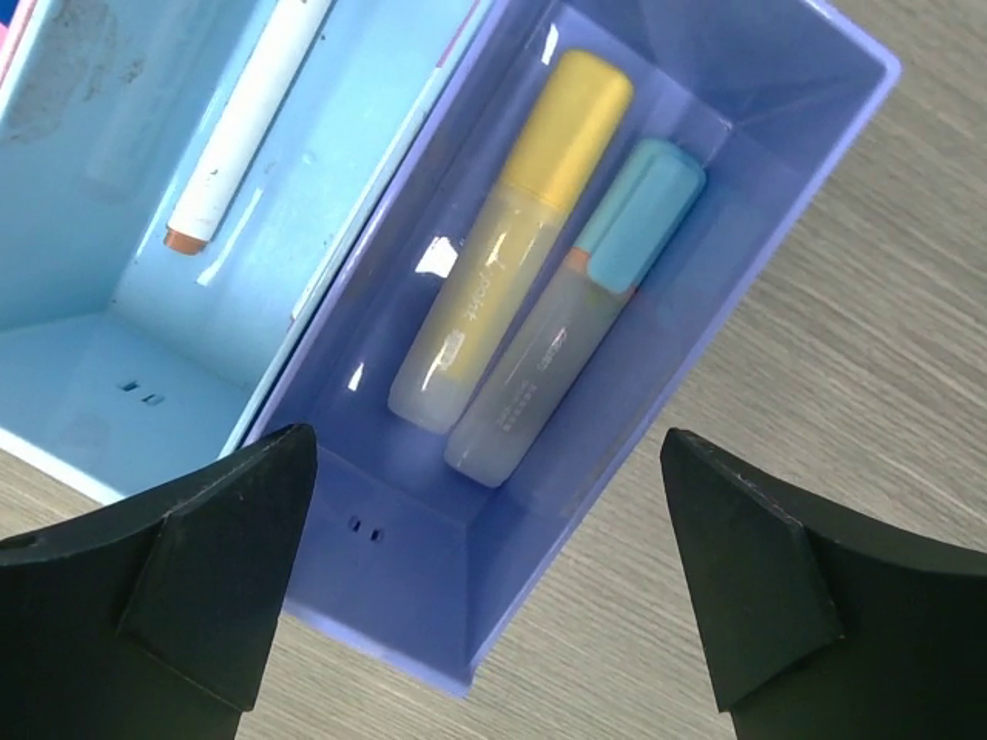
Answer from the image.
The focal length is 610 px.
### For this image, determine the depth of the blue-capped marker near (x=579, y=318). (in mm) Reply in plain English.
The z-distance from the camera to the blue-capped marker near (x=579, y=318) is 184 millimeters.

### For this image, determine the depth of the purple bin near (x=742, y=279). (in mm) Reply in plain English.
The z-distance from the camera to the purple bin near (x=742, y=279) is 125 millimeters.

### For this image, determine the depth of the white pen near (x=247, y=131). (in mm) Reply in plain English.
The z-distance from the camera to the white pen near (x=247, y=131) is 178 millimeters.

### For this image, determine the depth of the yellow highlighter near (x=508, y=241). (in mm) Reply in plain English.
The z-distance from the camera to the yellow highlighter near (x=508, y=241) is 174 millimeters.

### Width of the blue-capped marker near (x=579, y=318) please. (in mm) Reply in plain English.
The blue-capped marker near (x=579, y=318) is approximately 22 millimeters in width.

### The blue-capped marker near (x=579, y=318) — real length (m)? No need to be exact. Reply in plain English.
The longest measurement of the blue-capped marker near (x=579, y=318) is around 0.12 meters.

